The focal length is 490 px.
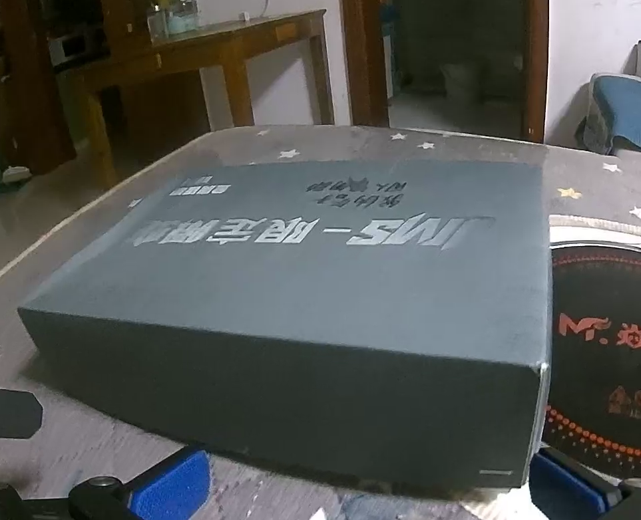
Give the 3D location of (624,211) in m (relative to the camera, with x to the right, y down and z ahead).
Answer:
(0.264, -0.051, 0.376)

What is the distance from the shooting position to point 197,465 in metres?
0.111

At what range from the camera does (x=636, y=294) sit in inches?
11.28

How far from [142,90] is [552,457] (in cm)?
285.5

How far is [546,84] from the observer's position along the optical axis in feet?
5.566

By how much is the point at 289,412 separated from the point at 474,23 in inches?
146.13

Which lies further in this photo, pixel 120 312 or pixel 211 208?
pixel 211 208

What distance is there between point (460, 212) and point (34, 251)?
0.449 metres

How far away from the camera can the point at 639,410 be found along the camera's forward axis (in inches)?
8.16

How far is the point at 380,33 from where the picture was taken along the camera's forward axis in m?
2.072

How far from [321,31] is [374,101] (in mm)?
409

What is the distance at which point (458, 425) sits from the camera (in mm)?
158

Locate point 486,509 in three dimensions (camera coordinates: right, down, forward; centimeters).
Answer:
(6.8, 10.2, 17.7)

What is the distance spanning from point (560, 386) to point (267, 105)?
222.2 cm

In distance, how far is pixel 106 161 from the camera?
183.9 centimetres

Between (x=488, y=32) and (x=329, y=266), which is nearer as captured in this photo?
(x=329, y=266)

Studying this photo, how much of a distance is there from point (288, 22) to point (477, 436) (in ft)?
5.856

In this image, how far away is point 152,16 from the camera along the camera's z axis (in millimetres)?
1754

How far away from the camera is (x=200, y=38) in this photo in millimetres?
1405

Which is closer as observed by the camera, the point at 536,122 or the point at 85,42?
the point at 536,122

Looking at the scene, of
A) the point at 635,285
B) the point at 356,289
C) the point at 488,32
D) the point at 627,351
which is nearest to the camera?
the point at 356,289

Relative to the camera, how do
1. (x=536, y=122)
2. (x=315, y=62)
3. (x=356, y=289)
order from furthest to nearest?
(x=315, y=62)
(x=536, y=122)
(x=356, y=289)

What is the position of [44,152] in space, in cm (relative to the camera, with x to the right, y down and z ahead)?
(-200.6, -83.7, 315.8)
